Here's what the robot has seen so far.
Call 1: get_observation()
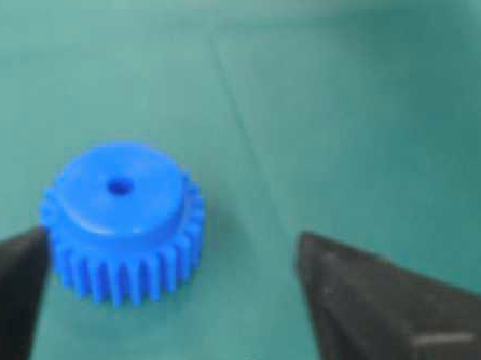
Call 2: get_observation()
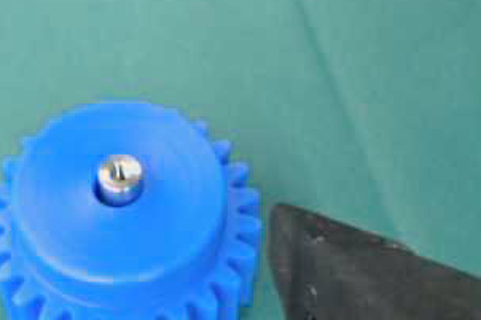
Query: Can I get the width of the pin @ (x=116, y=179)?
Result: Probably around 1.3 centimetres.
